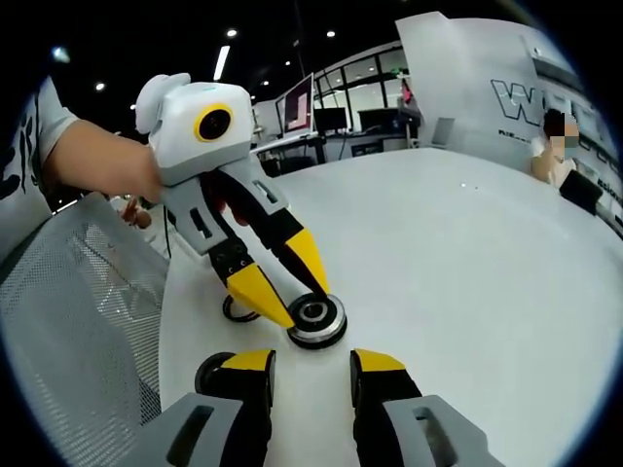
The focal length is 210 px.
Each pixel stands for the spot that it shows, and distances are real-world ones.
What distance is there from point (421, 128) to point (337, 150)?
933 mm

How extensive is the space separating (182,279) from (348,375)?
0.756 feet

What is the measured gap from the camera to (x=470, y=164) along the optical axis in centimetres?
46.6

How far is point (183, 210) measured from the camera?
0.384 feet

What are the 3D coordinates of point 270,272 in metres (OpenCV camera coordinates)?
(-0.045, 0.026, 0.210)

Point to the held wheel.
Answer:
(316, 317)

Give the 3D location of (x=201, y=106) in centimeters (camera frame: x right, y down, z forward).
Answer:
(-6.5, -8.2, 8.5)

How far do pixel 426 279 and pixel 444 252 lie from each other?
0.159 feet

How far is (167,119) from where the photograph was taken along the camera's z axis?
78 mm

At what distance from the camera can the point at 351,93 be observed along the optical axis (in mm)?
2837

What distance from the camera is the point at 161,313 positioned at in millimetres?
182

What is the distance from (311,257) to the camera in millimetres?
142

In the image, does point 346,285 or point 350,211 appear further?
point 350,211

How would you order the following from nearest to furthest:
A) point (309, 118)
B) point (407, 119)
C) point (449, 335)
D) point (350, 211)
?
point (449, 335) < point (350, 211) < point (309, 118) < point (407, 119)

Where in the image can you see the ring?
(238, 309)

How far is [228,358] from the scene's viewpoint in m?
0.116

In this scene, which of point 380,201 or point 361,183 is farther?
point 361,183

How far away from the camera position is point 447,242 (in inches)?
7.67

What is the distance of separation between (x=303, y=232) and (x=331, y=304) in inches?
2.13
